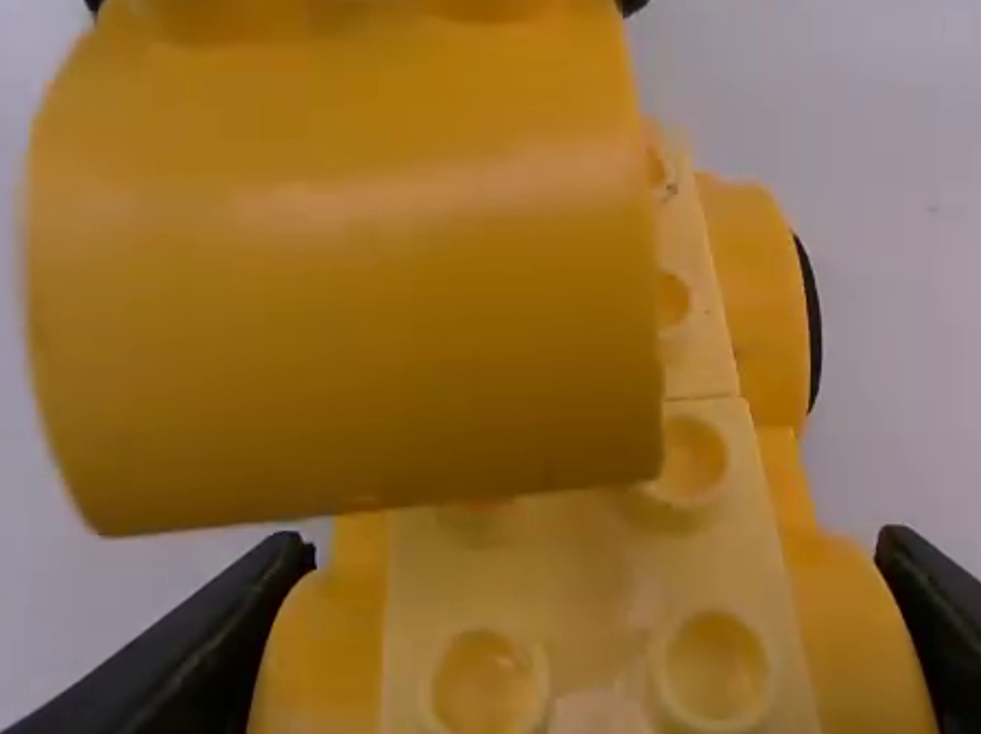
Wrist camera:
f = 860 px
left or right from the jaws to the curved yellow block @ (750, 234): right
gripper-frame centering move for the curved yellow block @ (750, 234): 1.7 cm right, then 3.4 cm up
